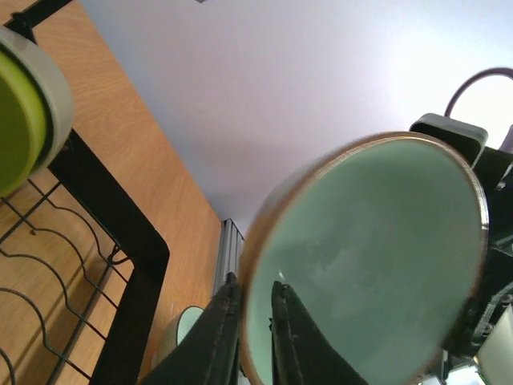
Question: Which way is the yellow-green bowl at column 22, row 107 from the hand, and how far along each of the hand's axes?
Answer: 14.2 centimetres left, 3.5 centimetres up and 11.7 centimetres forward to get there.

